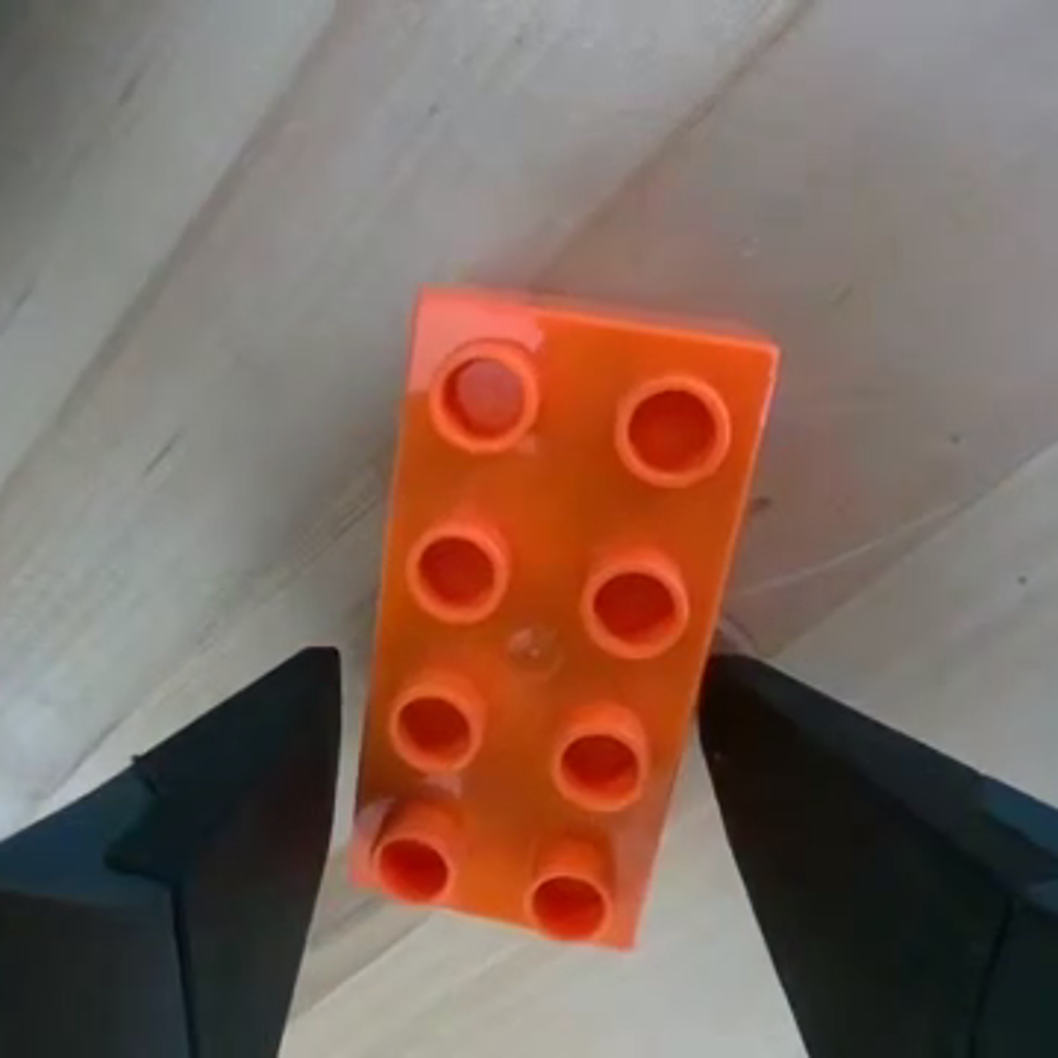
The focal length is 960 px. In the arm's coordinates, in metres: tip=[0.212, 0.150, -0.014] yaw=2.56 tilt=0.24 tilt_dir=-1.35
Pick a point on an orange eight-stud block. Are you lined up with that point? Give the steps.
Orange eight-stud block: at (562, 615)
Where the gripper would land: (526, 703)
Offset right in the image ~ 0.005 m
Offset up in the image ~ 0.016 m
Image right, in the arm's axes = (cos(yaw), sin(yaw)) = (cos(2.56), sin(2.56)) = (-0.836, 0.549)
Image up, in the arm's axes = (-sin(yaw), cos(yaw)) = (-0.549, -0.836)
Move = offset right * image right + offset up * image up = 0.005 * (-0.836, 0.549) + 0.016 * (-0.549, -0.836) = (-0.013, -0.011) m
New position = tip + move = (0.212, 0.150) + (-0.013, -0.011) = (0.199, 0.139) m
Length of the move = sqrt((-0.013)**2 + (-0.011)**2) = 0.017 m
Lined up (within 0.02 m)? 0.017 < 0.02, so yes
